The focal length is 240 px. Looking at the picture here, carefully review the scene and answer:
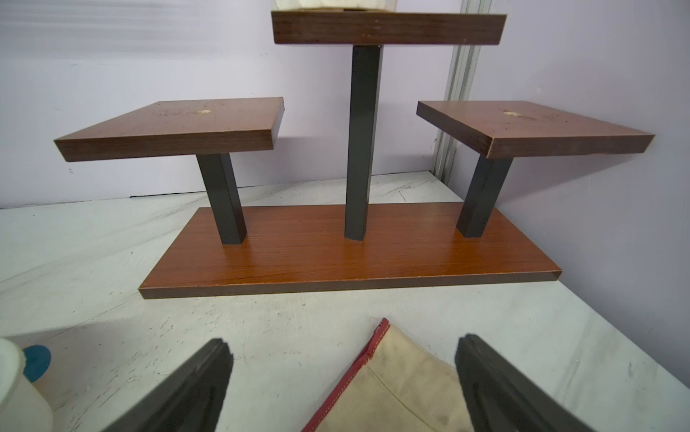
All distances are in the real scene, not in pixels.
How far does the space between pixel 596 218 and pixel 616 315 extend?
0.10 m

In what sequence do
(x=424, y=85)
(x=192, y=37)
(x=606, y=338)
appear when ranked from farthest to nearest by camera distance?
1. (x=424, y=85)
2. (x=192, y=37)
3. (x=606, y=338)

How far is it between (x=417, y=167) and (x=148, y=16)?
0.50 meters

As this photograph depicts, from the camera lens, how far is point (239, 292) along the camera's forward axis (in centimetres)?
26.5

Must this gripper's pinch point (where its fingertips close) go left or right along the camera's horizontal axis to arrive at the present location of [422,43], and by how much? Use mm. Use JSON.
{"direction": "right", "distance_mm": 52}

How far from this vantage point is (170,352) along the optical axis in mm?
216

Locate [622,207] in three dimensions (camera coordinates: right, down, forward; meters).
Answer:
(0.282, -0.004, 0.241)

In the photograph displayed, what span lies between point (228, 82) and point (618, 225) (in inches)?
20.45

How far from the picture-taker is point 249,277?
0.27m

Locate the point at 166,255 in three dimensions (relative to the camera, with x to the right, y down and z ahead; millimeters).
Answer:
(-213, 49, 295)

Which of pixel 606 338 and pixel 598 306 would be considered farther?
pixel 598 306

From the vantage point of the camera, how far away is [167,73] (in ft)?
1.18

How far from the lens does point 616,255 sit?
0.816ft

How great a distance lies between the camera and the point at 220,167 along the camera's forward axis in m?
0.26

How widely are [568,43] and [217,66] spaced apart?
0.46 meters

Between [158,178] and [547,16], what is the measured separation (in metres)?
0.62

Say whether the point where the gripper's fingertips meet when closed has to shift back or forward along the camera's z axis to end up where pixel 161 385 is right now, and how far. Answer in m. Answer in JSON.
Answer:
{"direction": "back", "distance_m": 0.026}

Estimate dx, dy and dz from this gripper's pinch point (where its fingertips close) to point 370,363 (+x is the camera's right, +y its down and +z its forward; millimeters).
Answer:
(24, 65, 103)

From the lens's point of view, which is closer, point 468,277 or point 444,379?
point 444,379

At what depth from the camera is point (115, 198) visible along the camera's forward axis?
43.2 cm

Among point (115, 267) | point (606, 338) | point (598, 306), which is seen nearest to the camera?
point (606, 338)

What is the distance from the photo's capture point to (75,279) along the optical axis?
0.923 ft

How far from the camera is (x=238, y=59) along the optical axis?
14.48 inches

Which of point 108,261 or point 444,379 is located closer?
point 444,379

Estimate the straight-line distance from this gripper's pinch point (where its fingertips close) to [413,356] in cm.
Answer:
13.9

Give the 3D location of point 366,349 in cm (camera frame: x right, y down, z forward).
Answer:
(2.2, 11.0, 20.7)

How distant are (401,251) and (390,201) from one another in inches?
5.57
